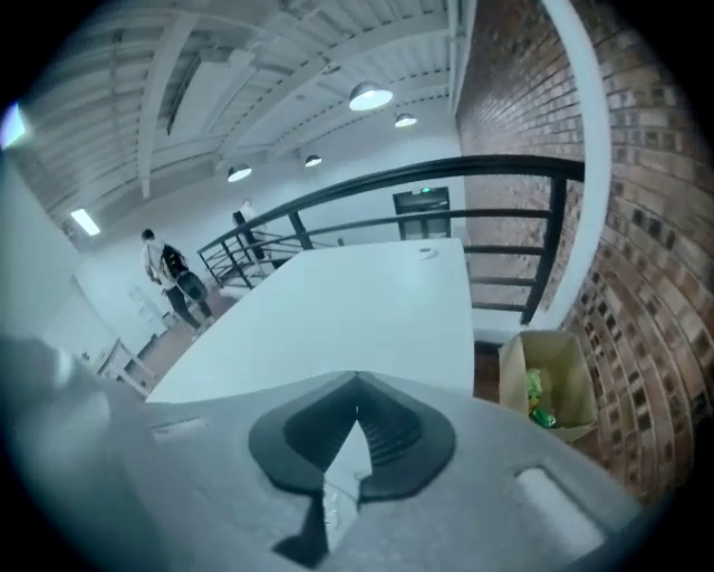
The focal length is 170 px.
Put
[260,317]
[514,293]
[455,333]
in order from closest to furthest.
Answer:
[455,333] < [260,317] < [514,293]

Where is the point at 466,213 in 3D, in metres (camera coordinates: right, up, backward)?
(0.476, 0.326, -0.637)

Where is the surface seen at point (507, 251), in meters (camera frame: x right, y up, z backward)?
(0.682, 0.166, -0.623)

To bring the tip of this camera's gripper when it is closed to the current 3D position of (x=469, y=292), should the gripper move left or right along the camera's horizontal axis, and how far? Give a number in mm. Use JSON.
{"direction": "right", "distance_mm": 188}

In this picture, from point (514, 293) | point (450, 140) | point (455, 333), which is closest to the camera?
point (455, 333)

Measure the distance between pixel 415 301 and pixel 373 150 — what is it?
5.954m

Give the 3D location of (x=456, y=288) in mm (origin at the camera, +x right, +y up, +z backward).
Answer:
(166, -1, -264)

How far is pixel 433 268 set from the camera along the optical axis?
1.093ft

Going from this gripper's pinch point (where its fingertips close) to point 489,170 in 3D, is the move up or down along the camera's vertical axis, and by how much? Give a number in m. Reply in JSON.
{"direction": "up", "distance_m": 0.502}

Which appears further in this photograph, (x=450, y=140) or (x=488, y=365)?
(x=450, y=140)

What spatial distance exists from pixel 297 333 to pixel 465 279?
0.318 metres

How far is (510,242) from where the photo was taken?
4.483ft

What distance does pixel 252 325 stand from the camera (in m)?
0.347

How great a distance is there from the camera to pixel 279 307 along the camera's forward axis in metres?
0.376

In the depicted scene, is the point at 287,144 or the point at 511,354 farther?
the point at 287,144

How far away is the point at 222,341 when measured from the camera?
328 mm

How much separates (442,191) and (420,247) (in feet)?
19.543

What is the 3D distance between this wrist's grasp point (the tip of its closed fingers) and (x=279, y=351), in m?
0.209

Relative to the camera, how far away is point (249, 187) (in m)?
3.962

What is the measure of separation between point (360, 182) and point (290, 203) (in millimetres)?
499

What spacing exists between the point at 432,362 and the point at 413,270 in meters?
0.211

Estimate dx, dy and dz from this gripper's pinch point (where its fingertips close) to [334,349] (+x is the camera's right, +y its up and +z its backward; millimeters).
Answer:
(-29, -37, -134)

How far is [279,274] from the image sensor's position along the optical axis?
1.816 feet

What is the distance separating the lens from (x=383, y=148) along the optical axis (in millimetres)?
4266

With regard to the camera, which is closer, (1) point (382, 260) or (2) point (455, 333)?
(2) point (455, 333)

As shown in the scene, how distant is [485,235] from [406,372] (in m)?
3.130

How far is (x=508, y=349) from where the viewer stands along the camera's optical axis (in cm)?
61.5
